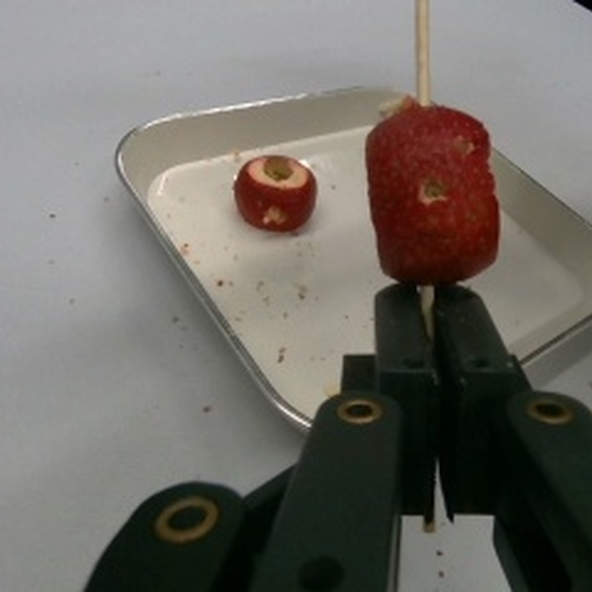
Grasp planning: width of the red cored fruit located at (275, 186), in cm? 2.7 centimetres
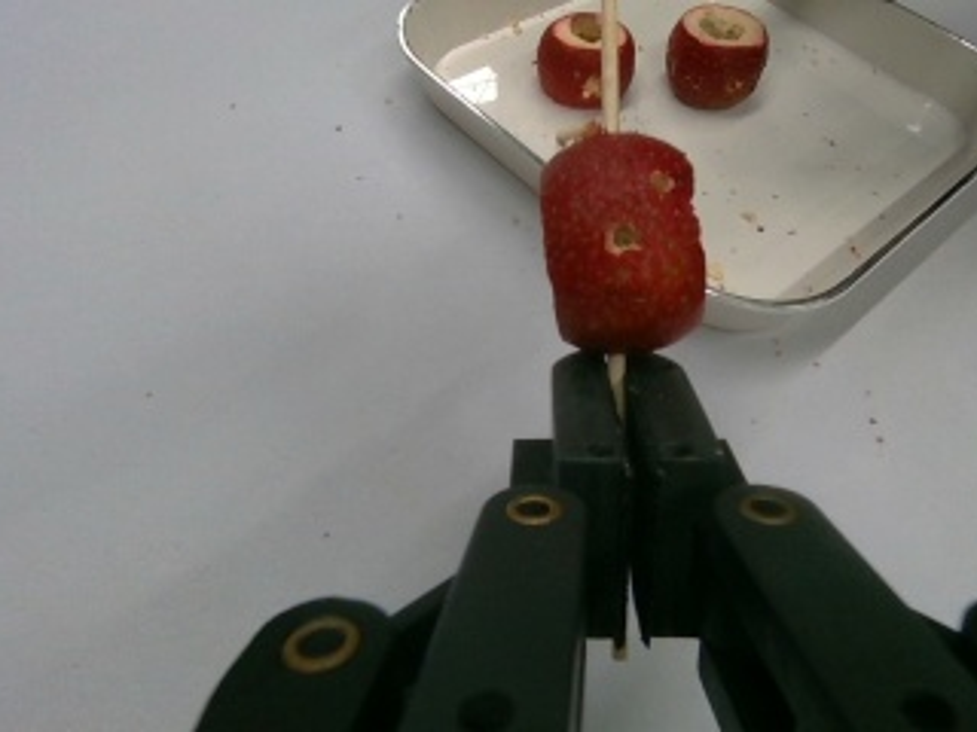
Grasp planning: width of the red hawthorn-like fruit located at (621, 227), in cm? 2.0 centimetres
